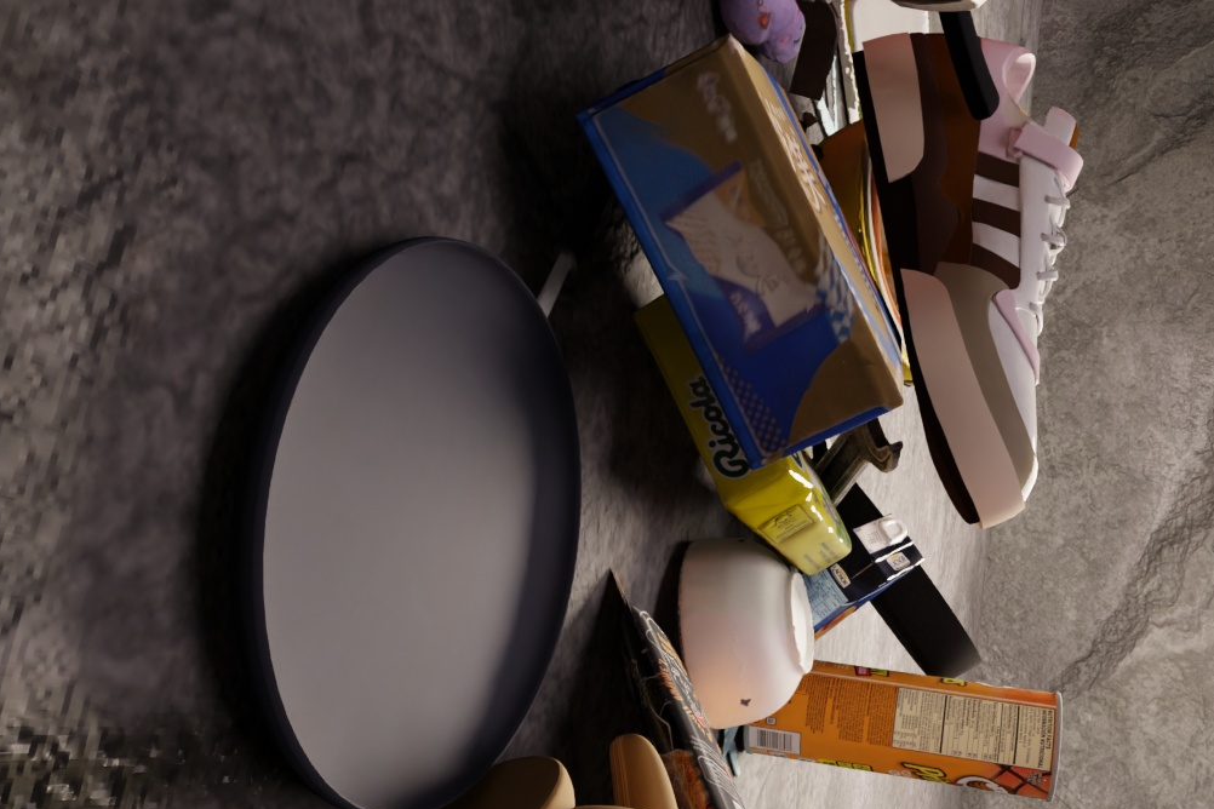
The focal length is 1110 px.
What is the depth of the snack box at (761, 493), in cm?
62.1
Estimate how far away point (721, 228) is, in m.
0.48
